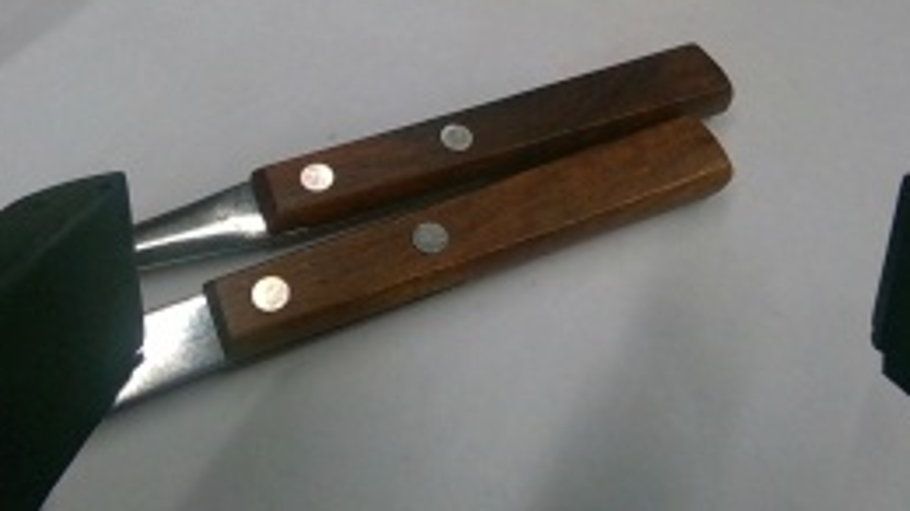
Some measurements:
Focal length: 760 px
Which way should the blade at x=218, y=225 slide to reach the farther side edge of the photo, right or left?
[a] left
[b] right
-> b
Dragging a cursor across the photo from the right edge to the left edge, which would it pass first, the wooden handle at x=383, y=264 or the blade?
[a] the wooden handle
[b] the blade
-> a
